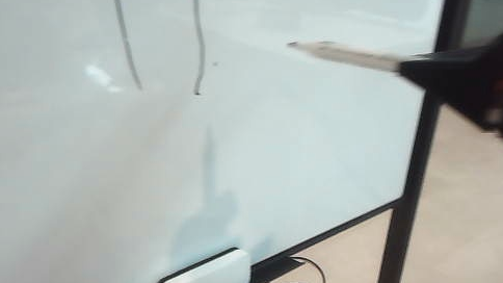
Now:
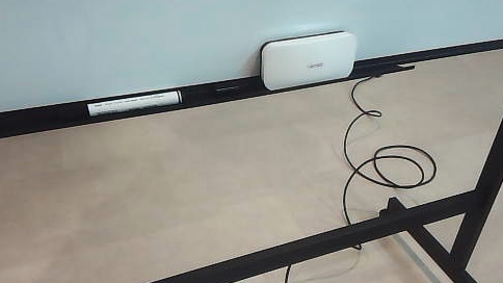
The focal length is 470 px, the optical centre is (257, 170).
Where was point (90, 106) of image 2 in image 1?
out of view
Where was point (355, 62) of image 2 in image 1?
[252, 269]
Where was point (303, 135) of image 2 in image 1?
hidden
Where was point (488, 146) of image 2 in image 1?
[365, 245]
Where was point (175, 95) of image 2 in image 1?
out of view
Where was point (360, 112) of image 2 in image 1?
hidden
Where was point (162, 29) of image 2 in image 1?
out of view
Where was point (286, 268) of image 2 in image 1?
out of view
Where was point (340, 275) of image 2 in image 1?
out of view
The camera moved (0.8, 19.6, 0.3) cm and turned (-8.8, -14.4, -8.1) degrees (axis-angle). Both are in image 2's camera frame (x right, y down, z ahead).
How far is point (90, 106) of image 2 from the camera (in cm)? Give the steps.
In image 1: out of view, so can't triangulate
Estimated depth ≈ 54.8 cm
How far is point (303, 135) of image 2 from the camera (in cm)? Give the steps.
In image 1: hidden, so can't triangulate
Estimated depth ≈ 176.4 cm
